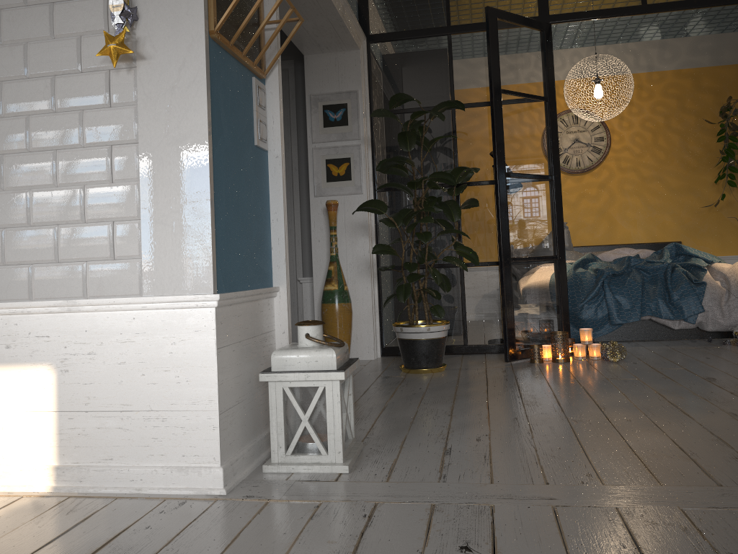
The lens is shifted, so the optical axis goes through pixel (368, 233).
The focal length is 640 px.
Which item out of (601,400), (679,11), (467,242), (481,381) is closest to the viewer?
(601,400)

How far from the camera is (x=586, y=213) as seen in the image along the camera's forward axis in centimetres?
700

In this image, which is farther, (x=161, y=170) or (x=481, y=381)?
(x=481, y=381)

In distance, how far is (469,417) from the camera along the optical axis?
2704 millimetres

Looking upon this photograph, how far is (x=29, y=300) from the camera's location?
2029 mm

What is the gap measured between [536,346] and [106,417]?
2759 mm

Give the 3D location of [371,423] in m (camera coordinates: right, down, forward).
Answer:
(0.01, 0.79, 2.67)

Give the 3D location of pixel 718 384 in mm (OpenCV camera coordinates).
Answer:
(1716, 742, 3127)

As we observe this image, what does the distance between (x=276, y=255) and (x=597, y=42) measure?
5.72m

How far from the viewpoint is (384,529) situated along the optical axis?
160cm

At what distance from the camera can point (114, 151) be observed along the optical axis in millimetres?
1998

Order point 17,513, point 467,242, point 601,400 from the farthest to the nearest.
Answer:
1. point 467,242
2. point 601,400
3. point 17,513

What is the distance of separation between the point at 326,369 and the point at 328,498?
415 millimetres

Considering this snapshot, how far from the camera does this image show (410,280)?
12.7 ft

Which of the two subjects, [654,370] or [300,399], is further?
[654,370]

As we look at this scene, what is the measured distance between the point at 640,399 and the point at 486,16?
2568 millimetres

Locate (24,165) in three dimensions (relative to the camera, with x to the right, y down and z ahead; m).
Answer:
(-1.10, -0.22, 2.05)

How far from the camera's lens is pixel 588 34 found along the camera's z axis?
669 centimetres

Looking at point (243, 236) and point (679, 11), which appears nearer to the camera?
point (243, 236)

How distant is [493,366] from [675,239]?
3.85m

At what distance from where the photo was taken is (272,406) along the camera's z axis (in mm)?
2108

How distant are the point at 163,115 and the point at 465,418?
5.58ft

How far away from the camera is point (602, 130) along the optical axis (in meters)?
6.96
